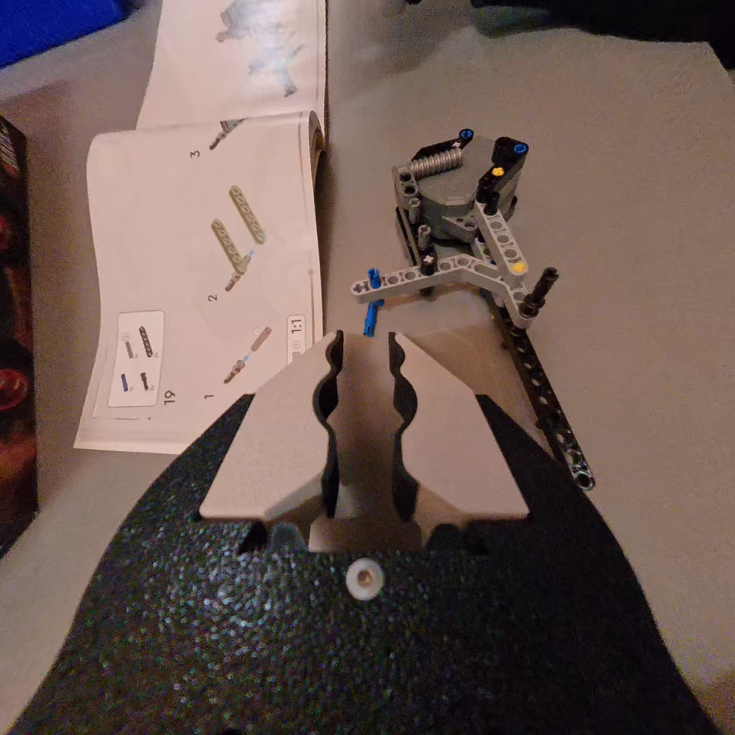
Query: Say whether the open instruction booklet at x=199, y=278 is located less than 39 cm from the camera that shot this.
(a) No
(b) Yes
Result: b
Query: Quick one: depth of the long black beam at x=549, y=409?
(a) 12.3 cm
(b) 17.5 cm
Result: a
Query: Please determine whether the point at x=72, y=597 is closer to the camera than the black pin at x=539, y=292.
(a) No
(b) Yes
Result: a
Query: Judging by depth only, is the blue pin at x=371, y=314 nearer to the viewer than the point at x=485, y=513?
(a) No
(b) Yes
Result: a
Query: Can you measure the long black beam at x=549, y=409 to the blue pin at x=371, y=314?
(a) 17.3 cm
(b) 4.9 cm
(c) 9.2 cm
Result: c
